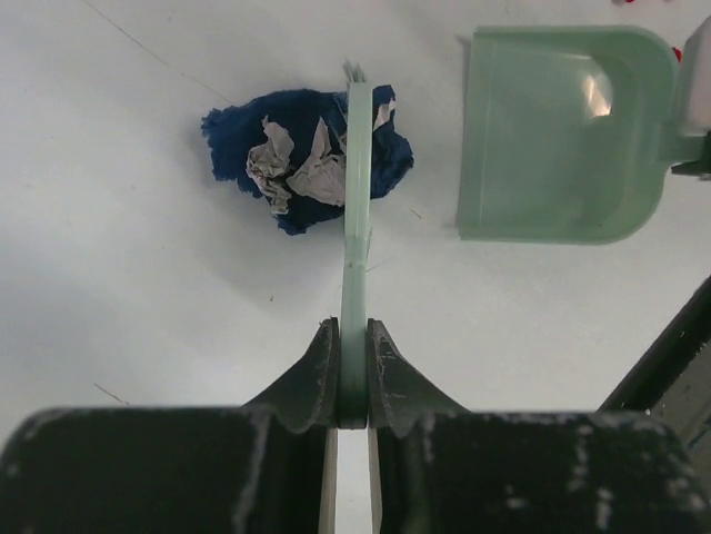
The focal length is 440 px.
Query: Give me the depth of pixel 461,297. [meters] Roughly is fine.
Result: 0.33 m
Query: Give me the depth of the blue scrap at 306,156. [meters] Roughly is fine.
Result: 0.28 m
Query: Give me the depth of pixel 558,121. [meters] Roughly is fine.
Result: 0.32 m
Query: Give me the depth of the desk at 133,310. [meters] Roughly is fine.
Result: 0.28 m
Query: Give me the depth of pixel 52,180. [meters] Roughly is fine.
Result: 0.26 m
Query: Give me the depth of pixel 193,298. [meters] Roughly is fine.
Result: 0.29 m
